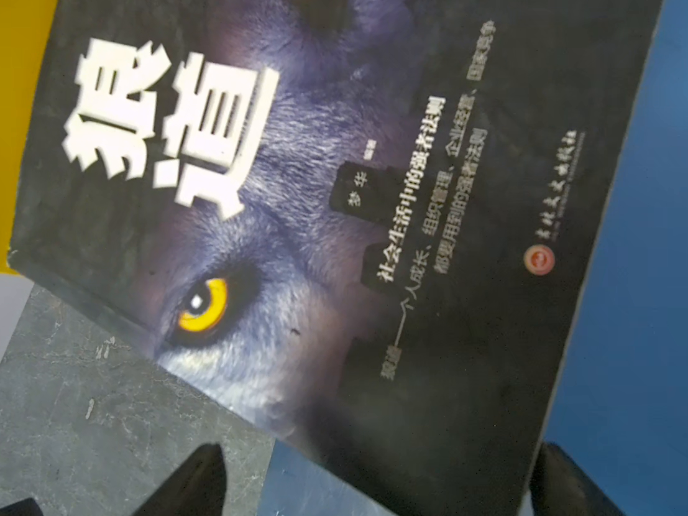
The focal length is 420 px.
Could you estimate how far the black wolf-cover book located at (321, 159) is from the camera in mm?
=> roughly 112 mm
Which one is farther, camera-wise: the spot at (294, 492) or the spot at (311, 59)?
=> the spot at (294, 492)
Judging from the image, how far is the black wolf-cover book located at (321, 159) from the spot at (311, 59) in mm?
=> roughly 27 mm
